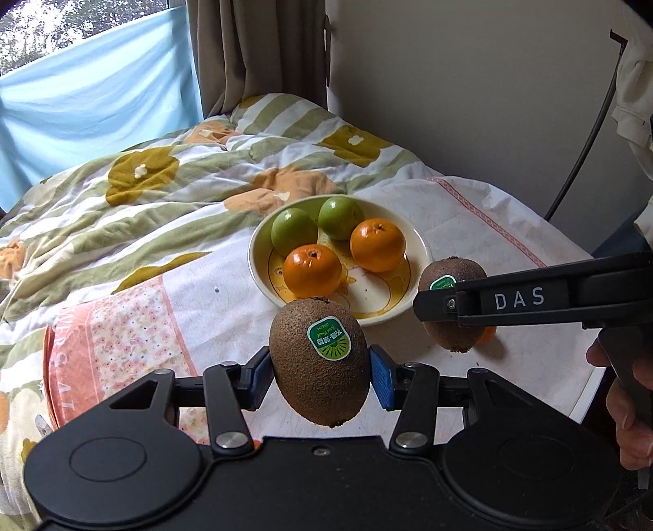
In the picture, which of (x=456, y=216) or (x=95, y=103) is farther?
(x=95, y=103)

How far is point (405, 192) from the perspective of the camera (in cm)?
46.6

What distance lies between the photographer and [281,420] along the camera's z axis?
0.784 ft

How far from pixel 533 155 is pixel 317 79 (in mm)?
1042

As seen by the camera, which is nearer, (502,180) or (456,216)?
(456,216)

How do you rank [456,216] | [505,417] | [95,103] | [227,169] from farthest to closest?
1. [95,103]
2. [227,169]
3. [456,216]
4. [505,417]

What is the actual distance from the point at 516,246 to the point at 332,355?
0.41m

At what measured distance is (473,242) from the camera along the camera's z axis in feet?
1.30

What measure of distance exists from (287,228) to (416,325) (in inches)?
6.75

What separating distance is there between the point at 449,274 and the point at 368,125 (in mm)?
1264

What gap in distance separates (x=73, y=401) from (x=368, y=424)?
0.990 ft

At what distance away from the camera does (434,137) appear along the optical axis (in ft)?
3.21

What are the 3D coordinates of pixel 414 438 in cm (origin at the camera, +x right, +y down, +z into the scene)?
(2.1, 3.6, 6.2)

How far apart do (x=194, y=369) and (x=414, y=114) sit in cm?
113.3

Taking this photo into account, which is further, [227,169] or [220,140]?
[220,140]

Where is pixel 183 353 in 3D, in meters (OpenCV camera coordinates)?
(-0.138, 0.069, 0.276)

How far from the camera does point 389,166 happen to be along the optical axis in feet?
2.68

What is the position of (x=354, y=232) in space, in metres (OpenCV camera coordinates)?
(0.035, -0.055, 0.327)

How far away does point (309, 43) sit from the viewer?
3.605ft

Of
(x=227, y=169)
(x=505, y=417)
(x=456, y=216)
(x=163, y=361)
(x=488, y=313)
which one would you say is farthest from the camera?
(x=227, y=169)

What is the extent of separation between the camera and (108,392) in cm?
23.7

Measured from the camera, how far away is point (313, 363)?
123 millimetres

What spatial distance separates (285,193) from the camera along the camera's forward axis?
748 mm
